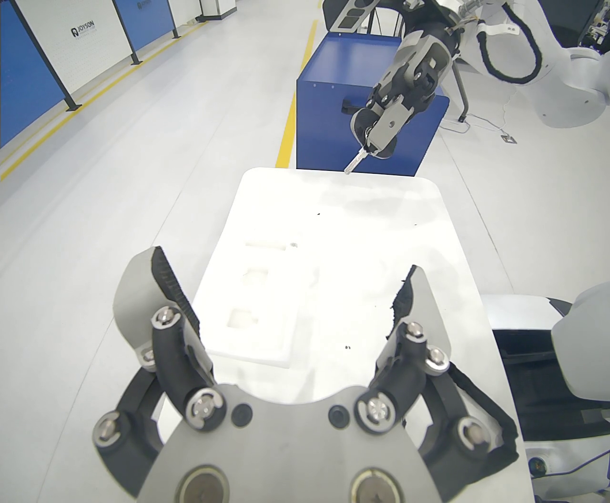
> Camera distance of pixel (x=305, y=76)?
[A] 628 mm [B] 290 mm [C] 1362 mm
[A]
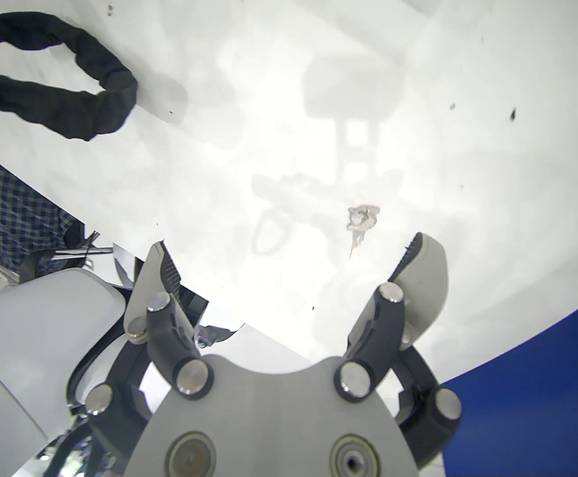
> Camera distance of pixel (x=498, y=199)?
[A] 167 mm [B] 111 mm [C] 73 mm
[A]
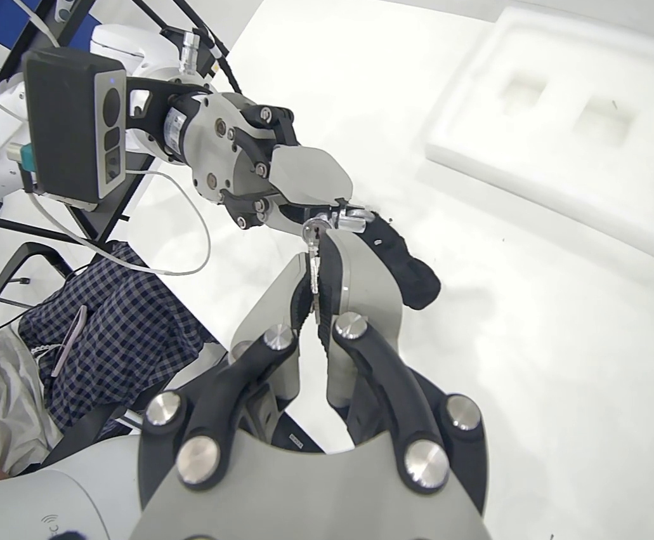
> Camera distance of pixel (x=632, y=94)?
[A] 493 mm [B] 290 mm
[B]
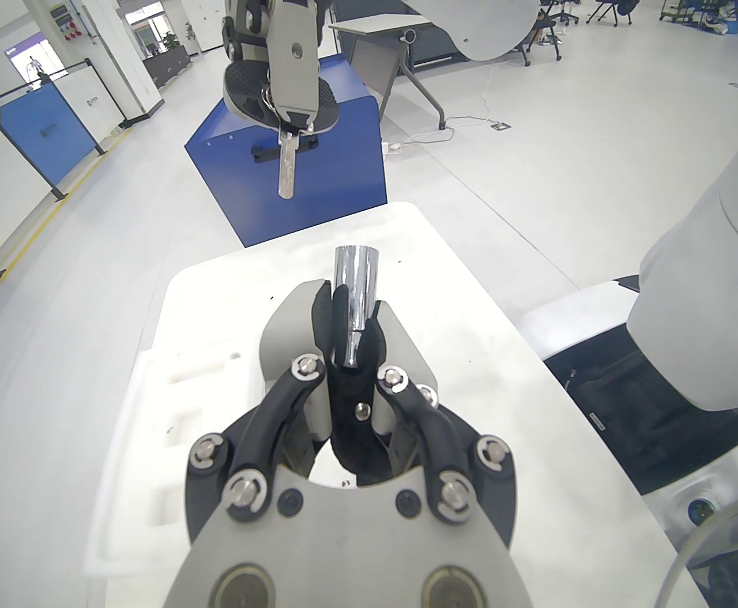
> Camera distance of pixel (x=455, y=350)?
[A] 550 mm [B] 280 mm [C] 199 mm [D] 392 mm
[D]
